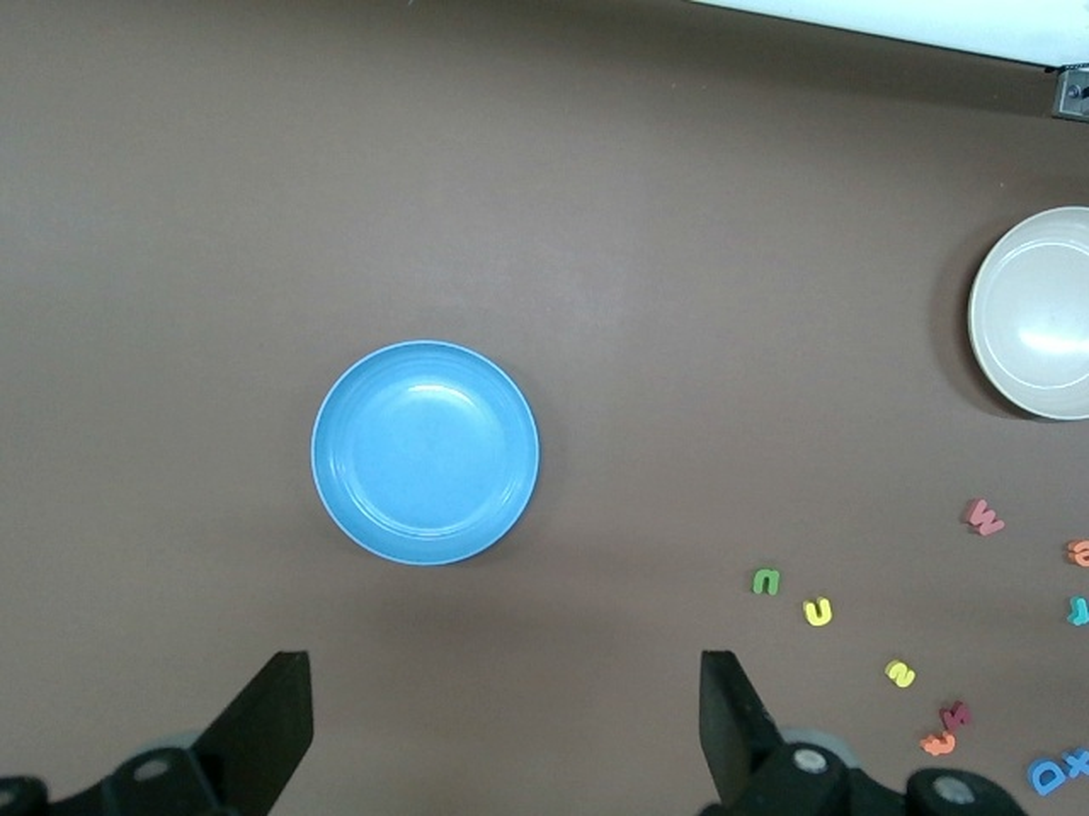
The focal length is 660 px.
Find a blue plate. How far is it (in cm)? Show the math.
Location: (426, 451)
Opposite edges: (344, 372), (505, 532)
Size in the image = sqrt((505 - 344)^2 + (532 - 372)^2) = 227 px
Actual size ≈ 19.8 cm
Distance from the camera = focal length * actual size / size in the image = 660 * 19.8 / 227 = 57.6 cm
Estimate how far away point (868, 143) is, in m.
0.610
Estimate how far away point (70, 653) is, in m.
0.592
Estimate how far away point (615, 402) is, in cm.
60.9
